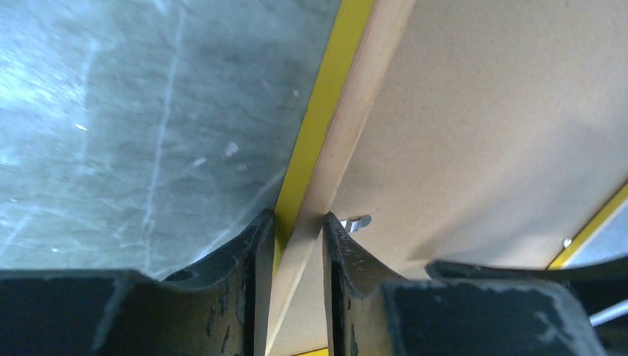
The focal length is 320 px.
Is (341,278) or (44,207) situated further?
(44,207)

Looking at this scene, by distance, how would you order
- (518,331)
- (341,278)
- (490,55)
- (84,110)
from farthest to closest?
(490,55), (84,110), (341,278), (518,331)

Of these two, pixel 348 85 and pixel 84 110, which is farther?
pixel 348 85

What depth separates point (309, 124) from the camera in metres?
0.13

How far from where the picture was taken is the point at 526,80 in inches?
6.54

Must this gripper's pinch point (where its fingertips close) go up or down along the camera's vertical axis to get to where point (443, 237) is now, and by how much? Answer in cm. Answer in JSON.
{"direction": "down", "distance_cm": 2.3}

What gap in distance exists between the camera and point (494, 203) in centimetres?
22.6

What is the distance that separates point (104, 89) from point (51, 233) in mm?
61

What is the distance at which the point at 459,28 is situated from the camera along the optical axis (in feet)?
0.43

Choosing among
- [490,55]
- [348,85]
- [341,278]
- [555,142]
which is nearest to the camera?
[341,278]

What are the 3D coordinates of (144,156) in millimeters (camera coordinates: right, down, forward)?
(-60, -8, 114)

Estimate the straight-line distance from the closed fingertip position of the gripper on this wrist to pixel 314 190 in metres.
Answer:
0.02

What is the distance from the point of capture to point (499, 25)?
13.9 centimetres

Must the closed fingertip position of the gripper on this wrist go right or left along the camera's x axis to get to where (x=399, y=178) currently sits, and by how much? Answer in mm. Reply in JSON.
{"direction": "right", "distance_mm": 52}

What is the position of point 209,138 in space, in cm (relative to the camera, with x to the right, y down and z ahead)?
(-3.9, -1.6, 12.0)

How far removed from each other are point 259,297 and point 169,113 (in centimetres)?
6.8

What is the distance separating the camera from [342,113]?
126mm

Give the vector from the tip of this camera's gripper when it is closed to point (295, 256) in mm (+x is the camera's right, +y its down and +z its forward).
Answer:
(-3, 21, 10)

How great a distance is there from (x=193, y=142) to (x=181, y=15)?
0.04 m

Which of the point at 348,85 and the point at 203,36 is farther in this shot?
the point at 348,85

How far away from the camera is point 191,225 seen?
0.14 metres

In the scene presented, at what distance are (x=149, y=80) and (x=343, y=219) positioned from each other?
0.11 meters

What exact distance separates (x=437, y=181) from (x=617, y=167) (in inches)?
8.52

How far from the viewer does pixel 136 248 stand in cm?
13.5

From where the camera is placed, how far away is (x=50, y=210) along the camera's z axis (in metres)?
0.11

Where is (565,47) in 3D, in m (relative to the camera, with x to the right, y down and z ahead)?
(0.131, -0.069, 0.163)

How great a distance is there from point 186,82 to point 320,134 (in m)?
0.05
